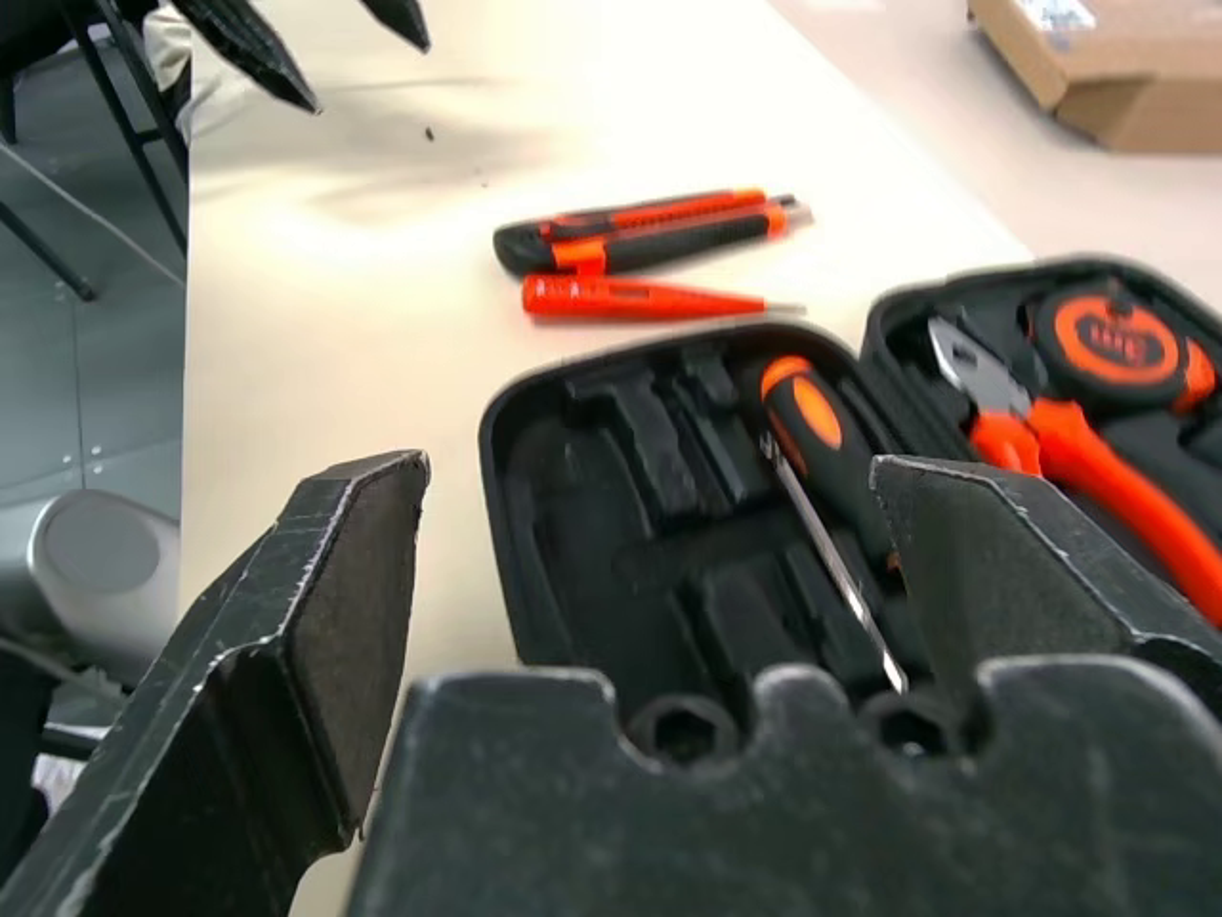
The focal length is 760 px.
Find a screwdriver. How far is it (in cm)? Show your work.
Pixel: (587, 297)
Edges: (524, 298), (760, 298)
Size in pixels = 760 - 524 = 236 px
Actual size ≈ 9.9 cm
Depth = focal length × actual size / size in pixels = 760 × 9.9 / 236 = 31.9 cm
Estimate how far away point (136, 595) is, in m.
0.364
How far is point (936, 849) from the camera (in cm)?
4.0
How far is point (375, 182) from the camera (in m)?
0.379
